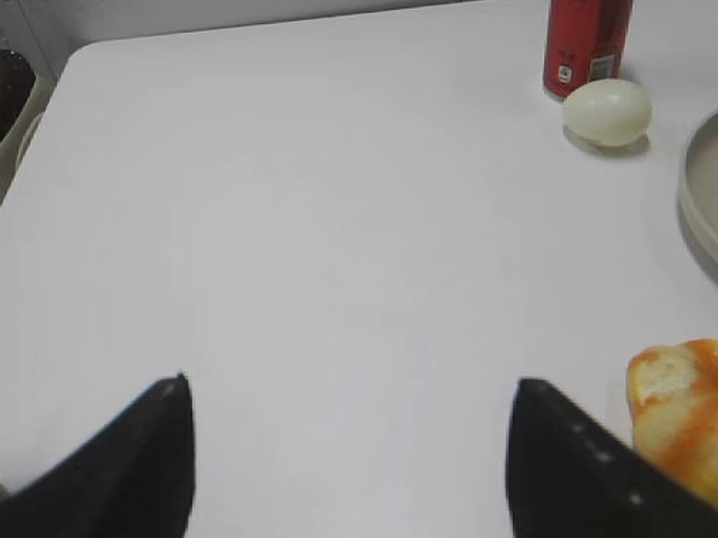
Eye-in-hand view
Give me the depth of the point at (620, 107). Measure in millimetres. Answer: 462 millimetres
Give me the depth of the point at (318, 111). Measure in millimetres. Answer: 556 millimetres
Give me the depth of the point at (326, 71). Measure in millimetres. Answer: 593 millimetres
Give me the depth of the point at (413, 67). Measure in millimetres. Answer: 581 millimetres
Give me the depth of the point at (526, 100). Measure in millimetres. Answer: 537 millimetres
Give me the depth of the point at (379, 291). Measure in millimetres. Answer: 429 millimetres
